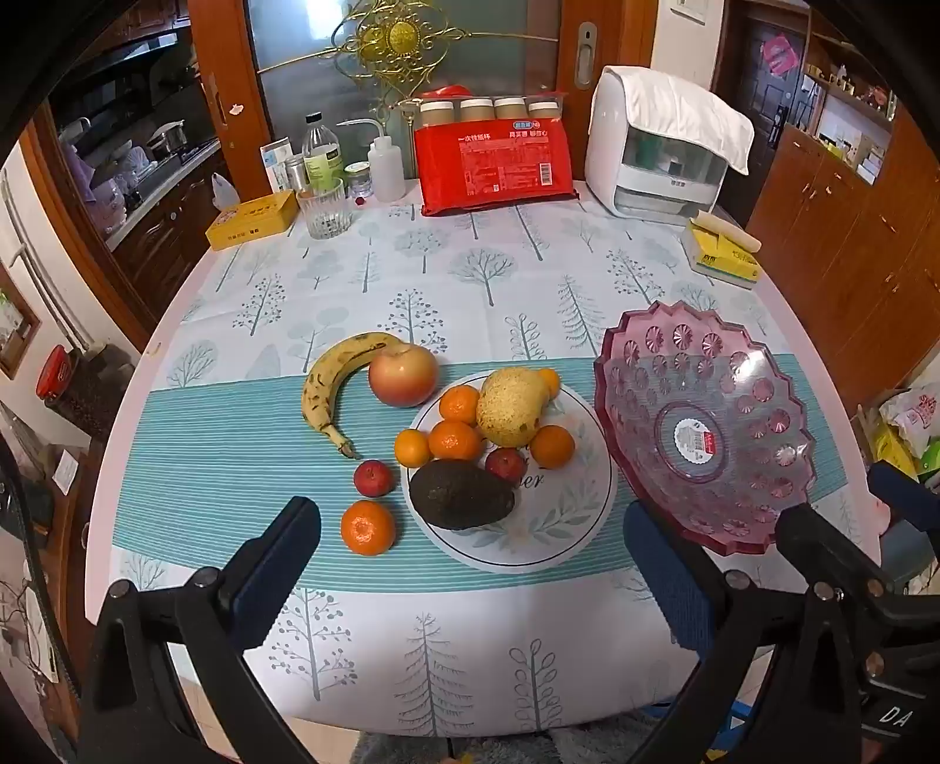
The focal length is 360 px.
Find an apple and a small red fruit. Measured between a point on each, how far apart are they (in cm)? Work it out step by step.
Apple: at (403, 372), depth ≈ 31.8 cm
Small red fruit: at (373, 478), depth ≈ 29.2 cm
Difference in the image plane ≈ 9.3 cm
Depth difference = 31.8 − 29.2 = 2.6 cm
Distance = √(difference in the image plane² + depth difference²) = √(9.3² + 2.6²) = 9.7 cm
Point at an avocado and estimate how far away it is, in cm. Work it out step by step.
Location: (455, 494)
Opposite edges: (410, 494), (514, 494)
Apparent size = 514 − 410 = 104 px
Actual size ≈ 8.2 cm
Distance = focal length × actual size ÷ apparent size = 360 × 8.2 ÷ 104 = 28.4 cm
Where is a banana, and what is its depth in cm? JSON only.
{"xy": [351, 354], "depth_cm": 36.4}
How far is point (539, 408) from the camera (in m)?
0.297
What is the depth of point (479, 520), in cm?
26.8
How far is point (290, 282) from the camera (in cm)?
47.6
